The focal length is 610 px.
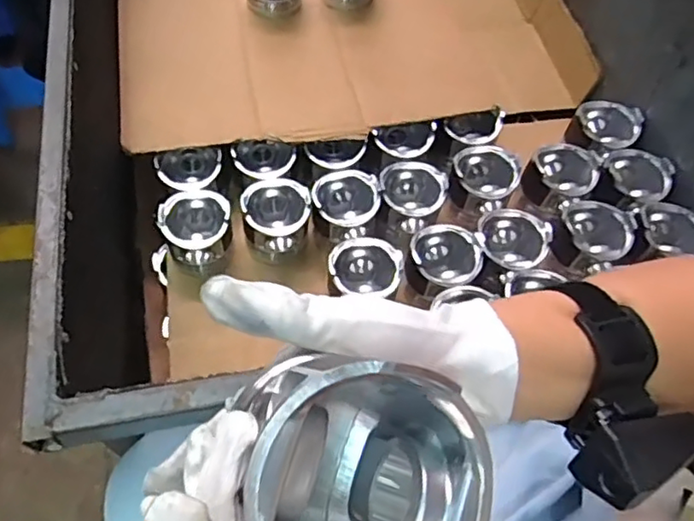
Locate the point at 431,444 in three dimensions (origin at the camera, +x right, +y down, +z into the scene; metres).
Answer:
(0.029, 0.064, 0.230)

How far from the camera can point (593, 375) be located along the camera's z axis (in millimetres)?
319

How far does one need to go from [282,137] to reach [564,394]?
0.54 metres

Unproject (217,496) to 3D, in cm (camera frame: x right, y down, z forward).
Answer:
(-4.2, 7.4, 20.0)

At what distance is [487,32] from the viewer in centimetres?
105.6

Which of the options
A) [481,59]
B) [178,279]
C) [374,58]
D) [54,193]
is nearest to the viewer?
[54,193]

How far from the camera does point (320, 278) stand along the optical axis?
794 mm

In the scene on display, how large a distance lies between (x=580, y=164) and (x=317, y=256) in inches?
14.55

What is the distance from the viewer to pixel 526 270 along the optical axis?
740 mm

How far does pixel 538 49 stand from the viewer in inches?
40.98

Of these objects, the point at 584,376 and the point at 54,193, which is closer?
the point at 584,376

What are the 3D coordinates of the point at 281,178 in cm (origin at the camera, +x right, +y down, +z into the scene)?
(-8.7, -10.8, 76.7)

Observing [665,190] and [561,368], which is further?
[665,190]

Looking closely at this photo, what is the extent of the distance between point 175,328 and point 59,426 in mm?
321

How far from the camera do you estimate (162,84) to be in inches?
30.76

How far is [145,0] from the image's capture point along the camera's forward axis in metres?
0.86

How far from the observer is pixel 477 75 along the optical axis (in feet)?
3.33

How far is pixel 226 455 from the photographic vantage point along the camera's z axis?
0.20 meters

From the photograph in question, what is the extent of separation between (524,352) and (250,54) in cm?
66.1

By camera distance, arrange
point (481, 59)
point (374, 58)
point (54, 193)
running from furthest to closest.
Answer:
point (481, 59)
point (374, 58)
point (54, 193)

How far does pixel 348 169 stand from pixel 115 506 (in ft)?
1.52

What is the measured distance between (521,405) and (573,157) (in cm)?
59.3

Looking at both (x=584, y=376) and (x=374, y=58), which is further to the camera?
(x=374, y=58)
